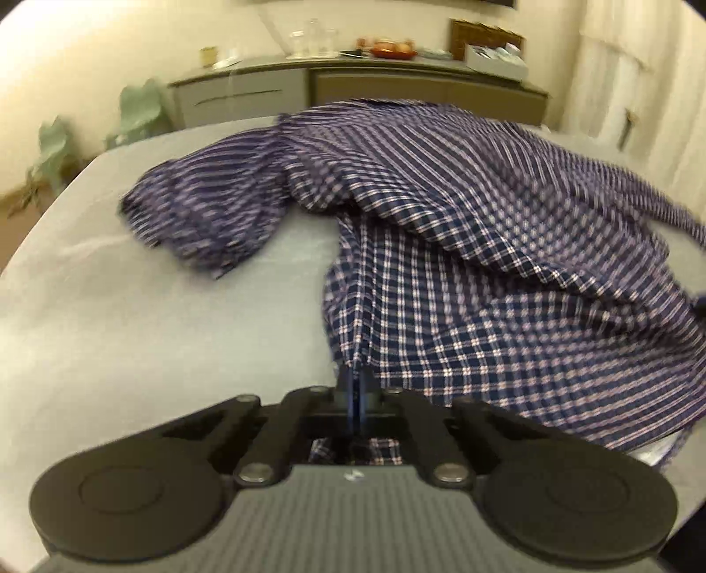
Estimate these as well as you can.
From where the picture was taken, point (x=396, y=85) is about 119.7 cm away.
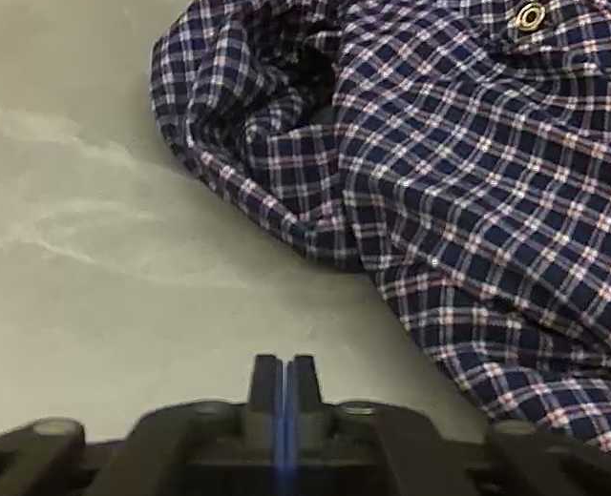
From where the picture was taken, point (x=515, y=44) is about 24.7 cm away.
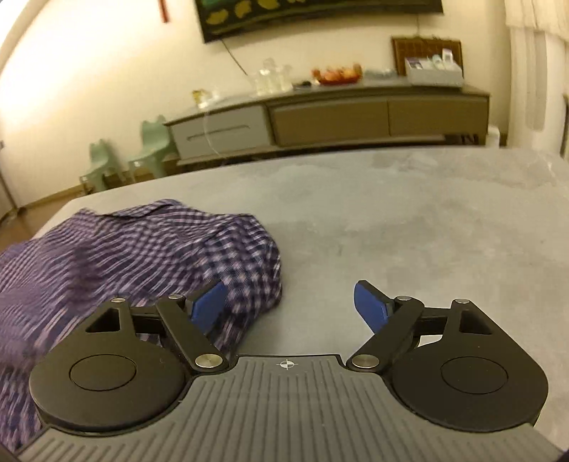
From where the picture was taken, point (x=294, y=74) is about 140.5 cm away.
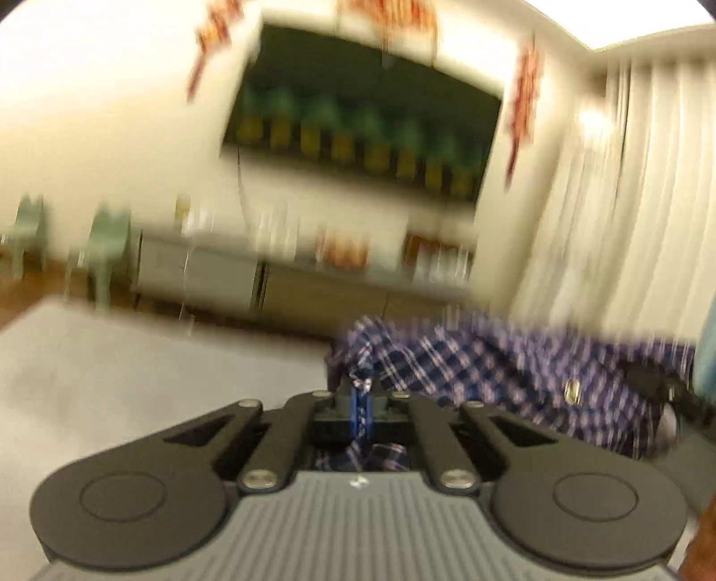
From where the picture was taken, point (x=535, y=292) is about 172.4 cm away.
